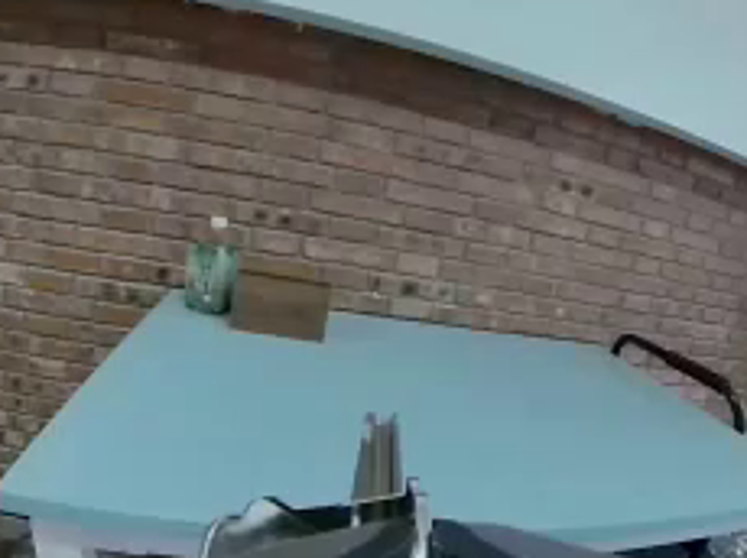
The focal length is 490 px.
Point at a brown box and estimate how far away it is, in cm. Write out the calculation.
Location: (277, 296)
Opposite edges: (236, 291), (326, 305)
Apparent span = sqrt((326 - 236)^2 + (305 - 291)^2) = 91 px
Real span: about 17.5 cm
Depth = focal length * real span / apparent span = 490 * 17.5 / 91 = 94.2 cm
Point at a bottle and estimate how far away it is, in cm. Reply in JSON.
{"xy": [212, 261], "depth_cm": 93.4}
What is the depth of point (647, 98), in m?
1.161
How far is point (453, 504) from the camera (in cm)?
52.4
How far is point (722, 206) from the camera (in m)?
1.461
